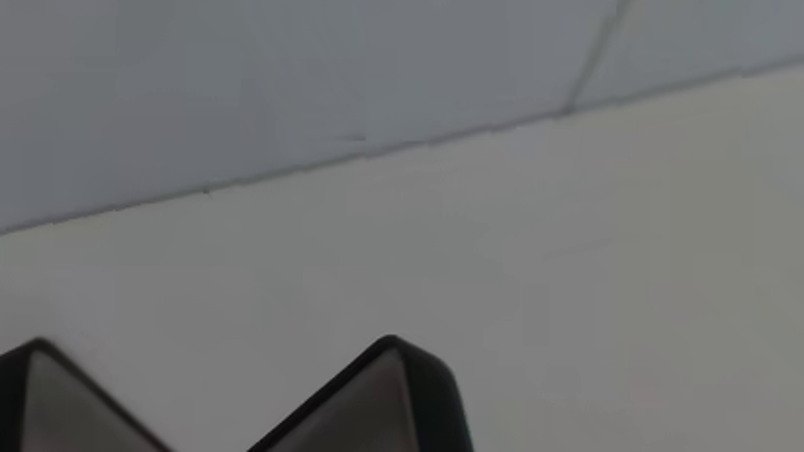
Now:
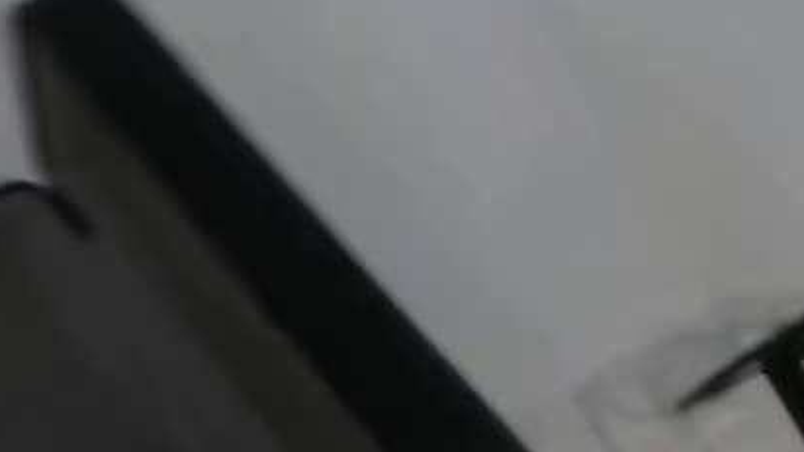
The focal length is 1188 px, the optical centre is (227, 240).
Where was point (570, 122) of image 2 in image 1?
out of view
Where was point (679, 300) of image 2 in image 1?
out of view
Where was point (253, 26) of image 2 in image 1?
out of view
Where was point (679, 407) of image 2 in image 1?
out of view
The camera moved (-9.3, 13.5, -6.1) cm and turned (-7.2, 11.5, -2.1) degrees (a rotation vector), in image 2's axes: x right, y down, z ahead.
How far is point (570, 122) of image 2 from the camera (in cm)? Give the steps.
Same point in image 1: out of view, so can't triangulate
Depth: about 35.6 cm
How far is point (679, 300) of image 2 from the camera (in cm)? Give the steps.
Same point in image 1: out of view, so can't triangulate
Depth: about 32.6 cm
